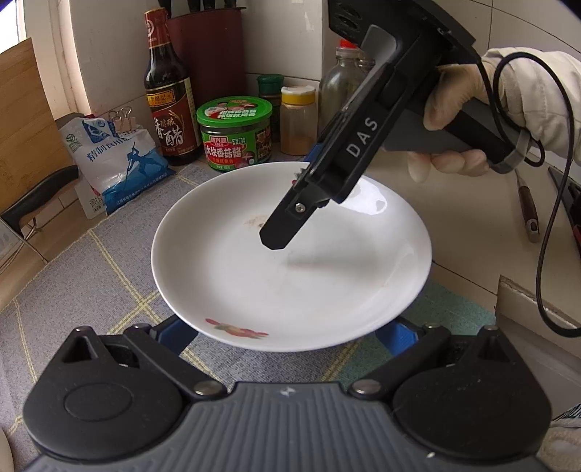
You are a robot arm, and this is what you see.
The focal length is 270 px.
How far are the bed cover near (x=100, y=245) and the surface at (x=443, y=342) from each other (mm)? Not in frame
distance camera the surface at (x=80, y=115)
Give it in mm. 263
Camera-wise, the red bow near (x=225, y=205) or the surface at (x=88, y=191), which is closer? Not in view
Find the plate and give the pixel. (x=291, y=276)
